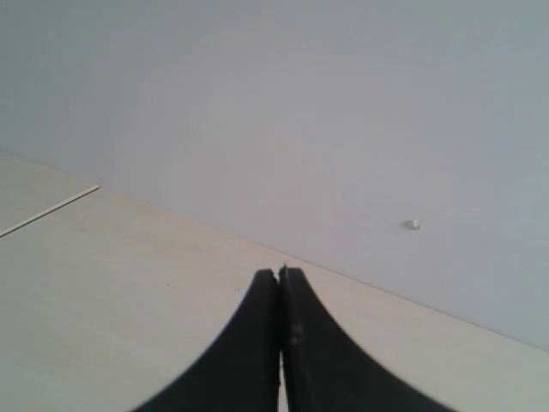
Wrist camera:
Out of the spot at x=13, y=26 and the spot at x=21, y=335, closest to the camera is the spot at x=21, y=335.
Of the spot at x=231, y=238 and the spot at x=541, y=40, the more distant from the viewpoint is the spot at x=231, y=238.
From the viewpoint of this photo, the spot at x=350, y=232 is 0.676 meters away.
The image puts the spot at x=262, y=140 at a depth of 0.648 meters.
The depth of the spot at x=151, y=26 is 0.615 meters.
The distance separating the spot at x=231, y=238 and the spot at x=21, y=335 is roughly 0.357 meters.
